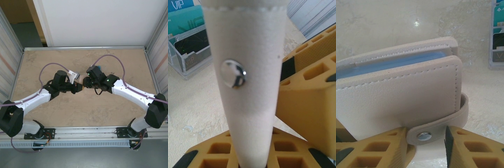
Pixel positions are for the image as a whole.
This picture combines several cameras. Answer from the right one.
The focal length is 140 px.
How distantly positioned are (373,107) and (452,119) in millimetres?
49

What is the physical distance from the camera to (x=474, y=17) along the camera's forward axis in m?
0.26

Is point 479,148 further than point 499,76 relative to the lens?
No

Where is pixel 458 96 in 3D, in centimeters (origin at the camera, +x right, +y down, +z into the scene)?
(2.2, 0.7, 7.9)

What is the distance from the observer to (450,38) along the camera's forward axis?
0.245 feet

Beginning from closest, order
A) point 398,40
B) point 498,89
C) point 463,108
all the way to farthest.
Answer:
point 463,108 < point 498,89 < point 398,40

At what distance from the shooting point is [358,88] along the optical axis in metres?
0.07

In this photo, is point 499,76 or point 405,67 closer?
point 405,67

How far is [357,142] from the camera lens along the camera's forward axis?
0.231 ft

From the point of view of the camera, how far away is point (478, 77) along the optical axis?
243 mm

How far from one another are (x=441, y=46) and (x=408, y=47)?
1.8 cm

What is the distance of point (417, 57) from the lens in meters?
0.08

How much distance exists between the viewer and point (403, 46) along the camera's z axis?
76 mm

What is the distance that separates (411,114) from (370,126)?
0.087ft

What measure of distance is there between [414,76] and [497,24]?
0.20 metres

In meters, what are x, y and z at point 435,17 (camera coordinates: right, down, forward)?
(0.034, -0.146, 0.298)

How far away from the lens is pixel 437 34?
11.45 inches

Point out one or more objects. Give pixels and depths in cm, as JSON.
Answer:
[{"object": "strap", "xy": [463, 111], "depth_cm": 8.9}, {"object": "marbled worktop", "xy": [368, 28], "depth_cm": 39.0}, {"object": "card holder", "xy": [396, 95], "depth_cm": 7.2}]
